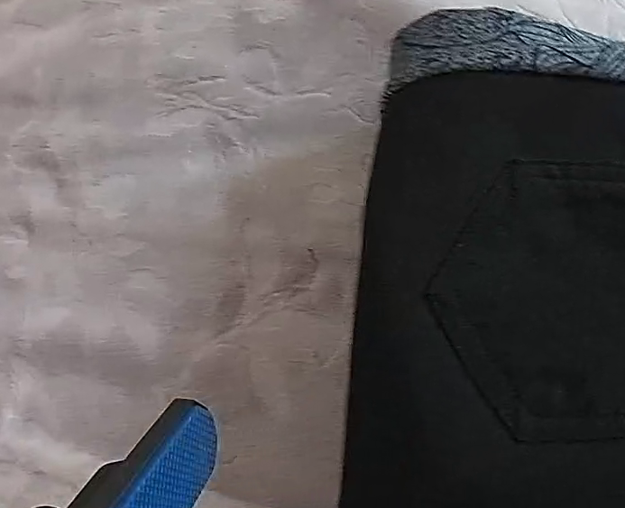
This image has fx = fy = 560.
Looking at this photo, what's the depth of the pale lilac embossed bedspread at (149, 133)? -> Around 318 mm.
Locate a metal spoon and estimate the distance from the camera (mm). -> I can't answer that: there isn't a metal spoon in the photo.
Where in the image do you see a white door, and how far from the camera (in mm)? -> No white door in view, so I can't say.
